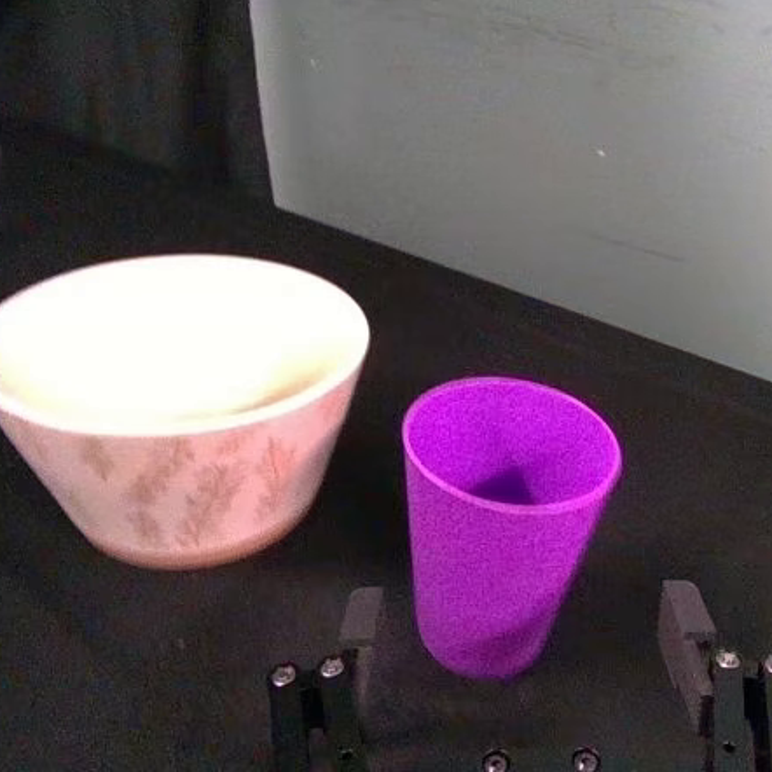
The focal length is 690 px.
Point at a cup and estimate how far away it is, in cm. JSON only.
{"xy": [514, 465], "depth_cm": 23.6}
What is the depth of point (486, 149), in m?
0.791
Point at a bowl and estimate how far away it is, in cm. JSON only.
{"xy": [172, 392], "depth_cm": 30.8}
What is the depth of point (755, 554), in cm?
28.9
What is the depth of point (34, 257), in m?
0.463
